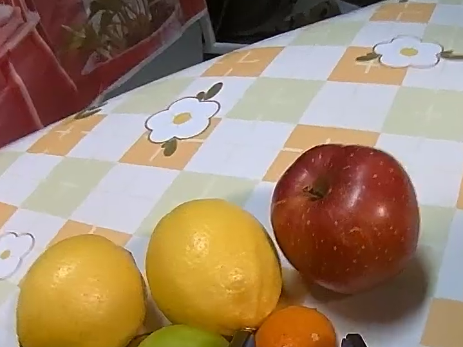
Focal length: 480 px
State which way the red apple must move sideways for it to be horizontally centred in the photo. left
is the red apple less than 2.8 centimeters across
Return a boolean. False
